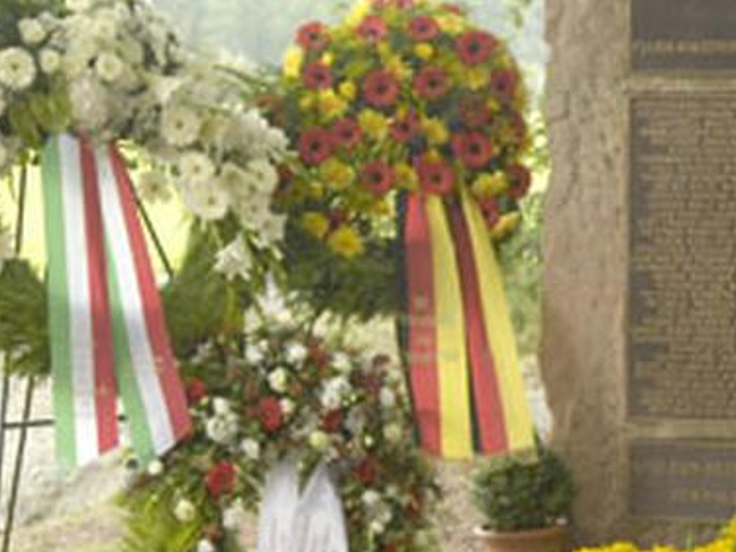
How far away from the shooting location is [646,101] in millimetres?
7124

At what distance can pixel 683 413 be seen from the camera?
7162mm

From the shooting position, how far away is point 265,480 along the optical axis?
6686mm

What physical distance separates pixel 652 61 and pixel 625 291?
0.80 metres

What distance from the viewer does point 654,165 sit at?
7112mm

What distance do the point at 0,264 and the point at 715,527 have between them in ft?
8.65

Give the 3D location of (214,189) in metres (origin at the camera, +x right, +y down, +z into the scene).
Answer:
(-0.48, -0.27, 6.56)

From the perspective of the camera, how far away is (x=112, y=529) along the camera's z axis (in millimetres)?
9310

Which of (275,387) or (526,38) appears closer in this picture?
(275,387)

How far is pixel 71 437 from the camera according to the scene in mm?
6402

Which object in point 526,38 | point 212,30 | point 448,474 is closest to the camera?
point 448,474

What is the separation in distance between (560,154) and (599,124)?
0.58 ft

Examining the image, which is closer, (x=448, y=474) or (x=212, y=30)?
(x=448, y=474)

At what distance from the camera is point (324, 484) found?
6664mm

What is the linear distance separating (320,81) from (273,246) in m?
0.58

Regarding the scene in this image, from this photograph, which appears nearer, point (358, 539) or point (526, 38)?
point (358, 539)

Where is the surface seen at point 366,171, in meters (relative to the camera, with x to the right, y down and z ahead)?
(-0.01, -0.35, 6.92)

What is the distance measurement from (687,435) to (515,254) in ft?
7.28

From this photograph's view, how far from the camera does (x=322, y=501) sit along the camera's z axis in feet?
21.8

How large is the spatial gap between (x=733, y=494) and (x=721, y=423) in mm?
257

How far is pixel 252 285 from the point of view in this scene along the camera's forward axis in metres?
6.76

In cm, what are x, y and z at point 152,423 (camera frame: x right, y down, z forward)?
(-67, 46, 647)

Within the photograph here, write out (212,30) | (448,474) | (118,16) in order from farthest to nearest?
(212,30) → (448,474) → (118,16)
